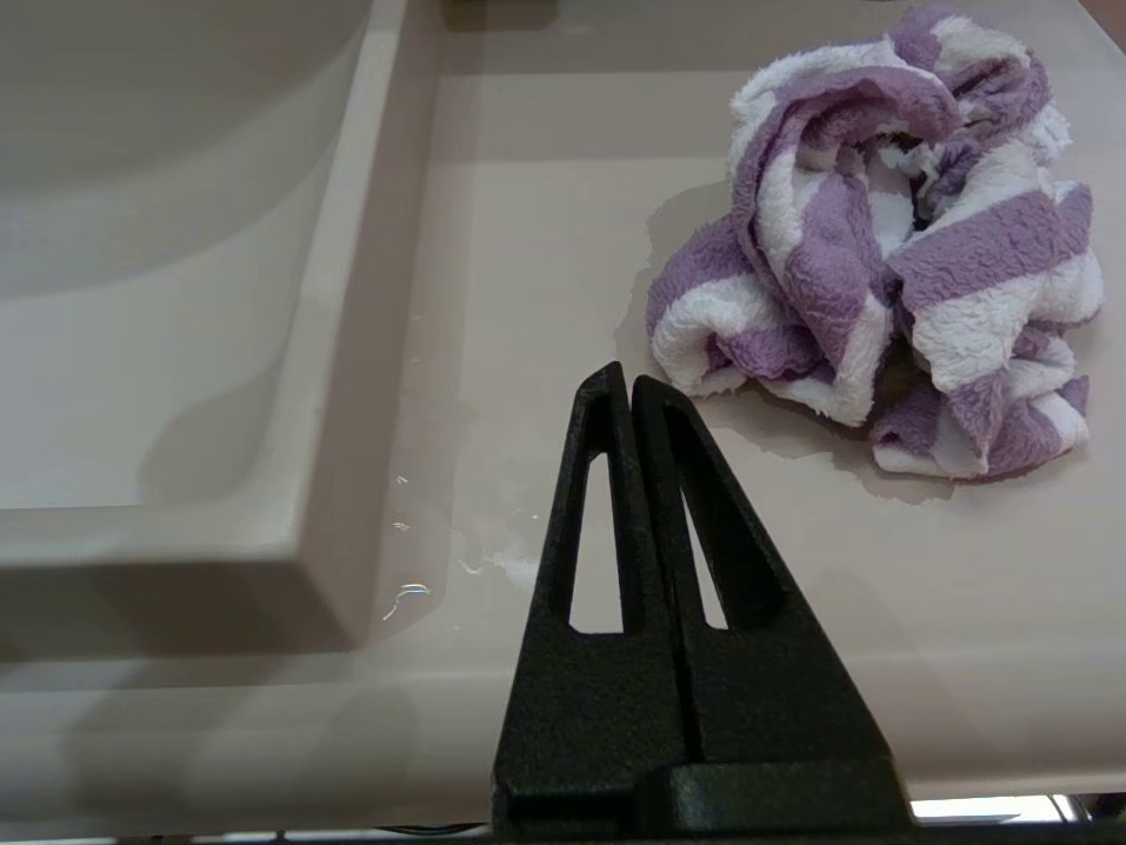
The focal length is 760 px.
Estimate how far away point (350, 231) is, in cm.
24.9
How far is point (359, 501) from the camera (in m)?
0.23
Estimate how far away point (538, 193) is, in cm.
33.4
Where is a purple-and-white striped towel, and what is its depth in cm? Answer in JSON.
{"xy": [820, 268], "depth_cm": 22.1}
